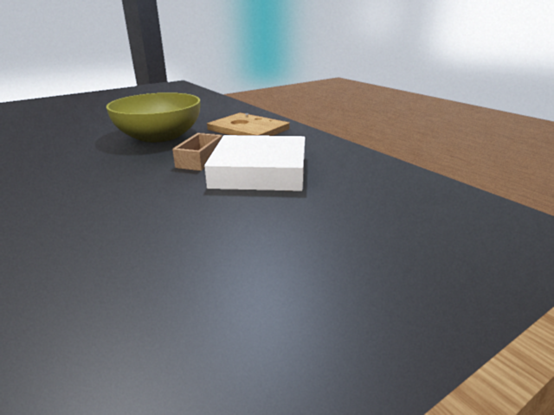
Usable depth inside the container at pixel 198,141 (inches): 1.5
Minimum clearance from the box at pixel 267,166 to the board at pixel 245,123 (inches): 4.1
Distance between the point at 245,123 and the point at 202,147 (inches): 12.2
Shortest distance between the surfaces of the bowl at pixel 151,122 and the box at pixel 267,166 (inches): 5.5
